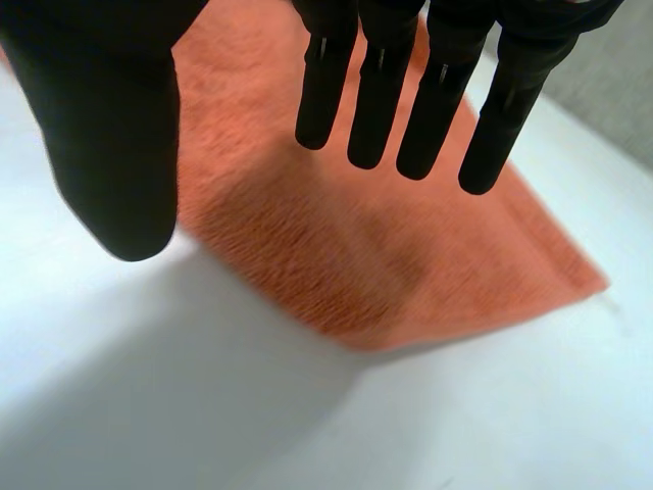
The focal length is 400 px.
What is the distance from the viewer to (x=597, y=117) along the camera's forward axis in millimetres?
544

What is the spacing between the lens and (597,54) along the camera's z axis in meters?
0.516

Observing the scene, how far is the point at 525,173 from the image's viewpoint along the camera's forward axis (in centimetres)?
38.4

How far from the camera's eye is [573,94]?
0.548 metres

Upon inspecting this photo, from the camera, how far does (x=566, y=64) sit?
53.8 centimetres

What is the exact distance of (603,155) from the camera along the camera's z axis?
515 millimetres

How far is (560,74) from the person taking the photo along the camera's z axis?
54.7cm

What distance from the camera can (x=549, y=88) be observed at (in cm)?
56.1
